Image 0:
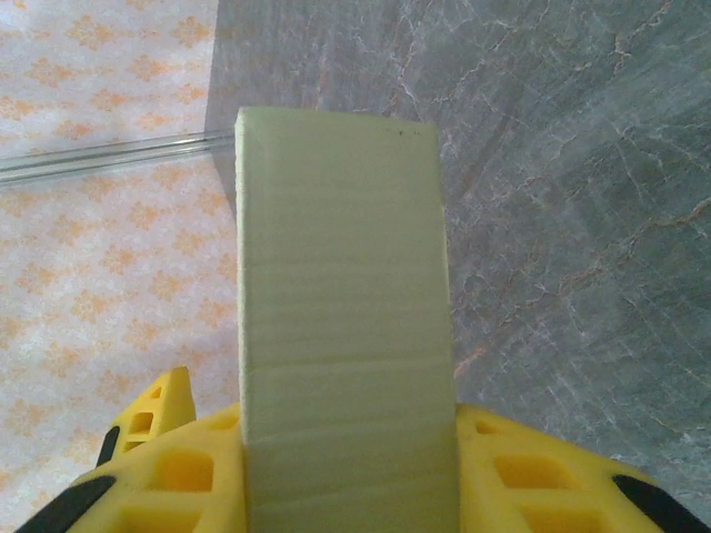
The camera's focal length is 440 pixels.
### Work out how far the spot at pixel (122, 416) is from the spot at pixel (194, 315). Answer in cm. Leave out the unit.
62.3

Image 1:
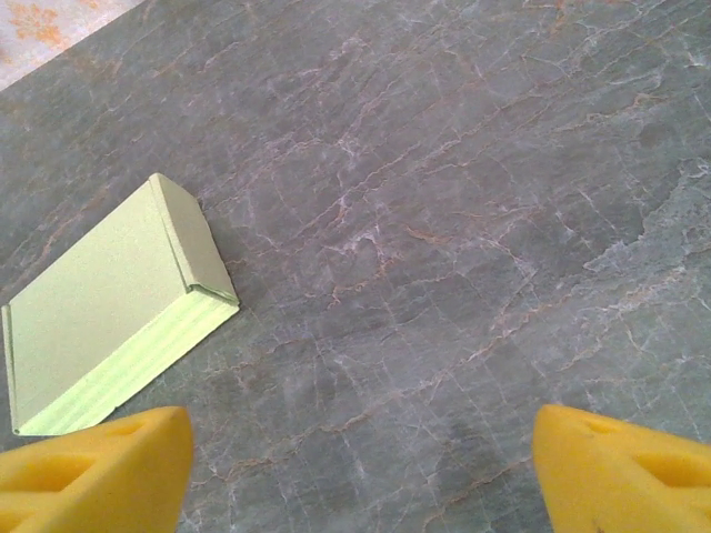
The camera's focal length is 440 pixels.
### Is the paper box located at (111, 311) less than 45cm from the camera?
yes

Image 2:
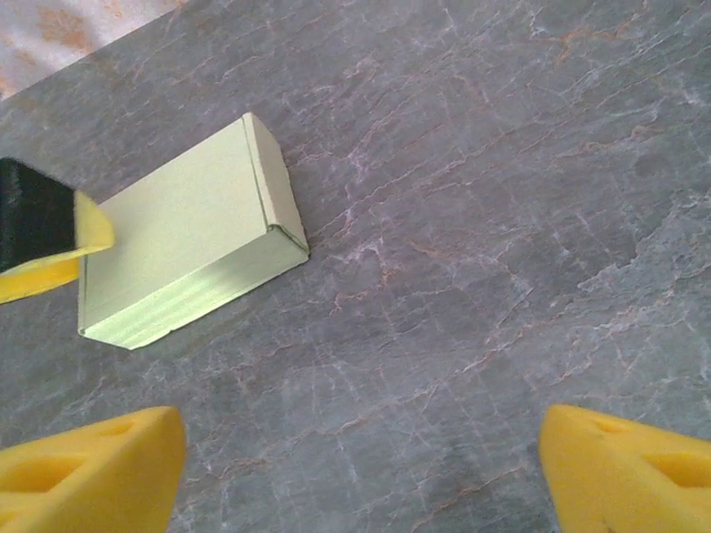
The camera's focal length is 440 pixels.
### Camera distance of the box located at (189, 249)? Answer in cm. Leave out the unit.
26.0

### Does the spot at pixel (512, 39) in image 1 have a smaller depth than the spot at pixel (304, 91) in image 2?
yes

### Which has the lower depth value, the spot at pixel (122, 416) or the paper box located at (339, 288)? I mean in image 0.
paper box located at (339, 288)

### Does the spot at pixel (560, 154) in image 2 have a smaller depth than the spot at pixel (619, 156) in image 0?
no

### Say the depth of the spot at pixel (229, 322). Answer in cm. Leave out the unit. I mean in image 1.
27.2

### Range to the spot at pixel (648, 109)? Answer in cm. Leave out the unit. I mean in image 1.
21.1

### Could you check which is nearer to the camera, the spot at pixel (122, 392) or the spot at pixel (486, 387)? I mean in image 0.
spot at pixel (486, 387)

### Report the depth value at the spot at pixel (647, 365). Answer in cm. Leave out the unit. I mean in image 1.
17.6

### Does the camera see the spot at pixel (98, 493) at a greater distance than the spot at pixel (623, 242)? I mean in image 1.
no

